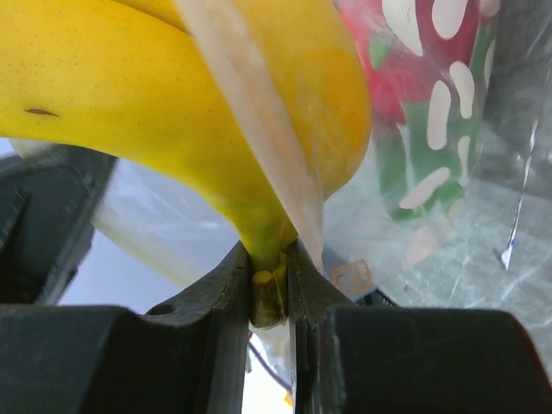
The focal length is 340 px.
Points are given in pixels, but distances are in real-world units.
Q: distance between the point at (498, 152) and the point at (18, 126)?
255 mm
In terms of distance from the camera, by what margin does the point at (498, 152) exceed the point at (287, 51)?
140 mm
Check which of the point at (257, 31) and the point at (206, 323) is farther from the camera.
The point at (257, 31)
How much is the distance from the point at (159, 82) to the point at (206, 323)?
55 mm
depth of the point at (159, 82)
78 mm
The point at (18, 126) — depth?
79 mm
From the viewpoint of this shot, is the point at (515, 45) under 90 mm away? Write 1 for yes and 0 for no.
0
